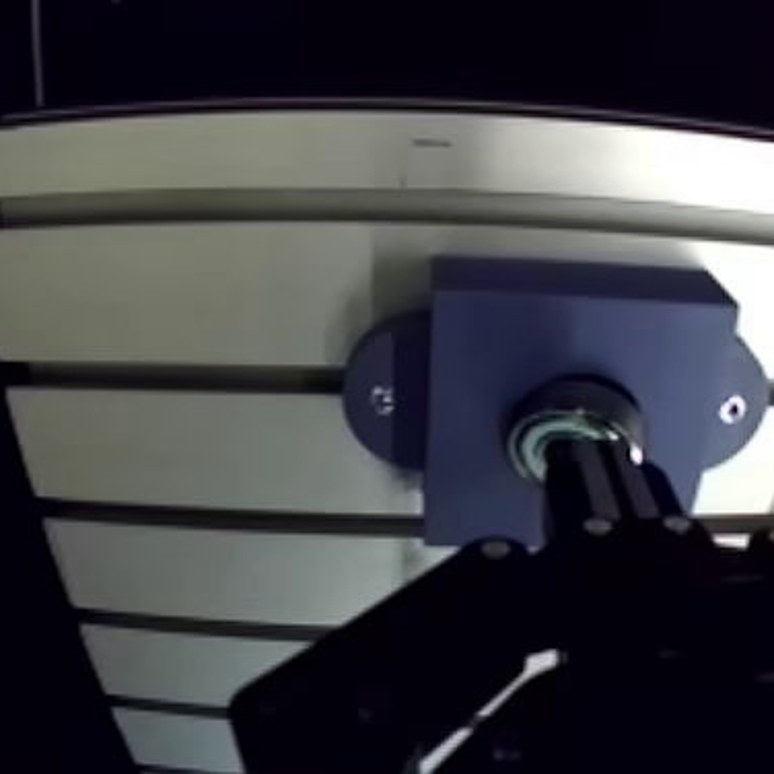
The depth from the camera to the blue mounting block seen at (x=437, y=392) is 191 millimeters.
